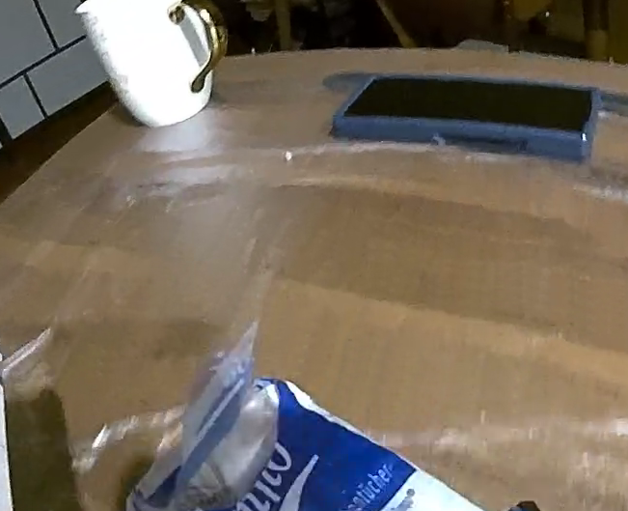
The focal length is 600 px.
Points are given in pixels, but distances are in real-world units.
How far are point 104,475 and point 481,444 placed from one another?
149 mm

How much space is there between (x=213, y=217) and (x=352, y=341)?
0.450 feet

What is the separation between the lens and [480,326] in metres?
0.236

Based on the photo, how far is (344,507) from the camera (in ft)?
0.315

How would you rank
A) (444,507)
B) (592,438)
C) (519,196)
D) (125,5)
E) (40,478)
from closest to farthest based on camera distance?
(444,507), (592,438), (40,478), (519,196), (125,5)

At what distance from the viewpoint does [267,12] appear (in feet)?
8.899

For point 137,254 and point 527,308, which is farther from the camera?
point 137,254

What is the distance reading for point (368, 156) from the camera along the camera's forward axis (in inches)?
14.10

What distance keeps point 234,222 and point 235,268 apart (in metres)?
0.041

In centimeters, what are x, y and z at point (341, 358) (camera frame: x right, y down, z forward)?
(1.1, 4.2, 24.0)

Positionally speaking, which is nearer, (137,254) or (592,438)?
(592,438)

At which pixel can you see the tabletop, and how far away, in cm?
(558, 320), 22.9 cm

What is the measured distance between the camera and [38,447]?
240 millimetres

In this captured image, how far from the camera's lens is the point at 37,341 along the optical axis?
29.9cm

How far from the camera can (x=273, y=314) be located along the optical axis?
0.883 ft

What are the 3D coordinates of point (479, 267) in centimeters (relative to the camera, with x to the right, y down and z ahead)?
(7.5, 0.4, 26.3)

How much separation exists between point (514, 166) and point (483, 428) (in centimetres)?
17.2

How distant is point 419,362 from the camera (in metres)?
0.229
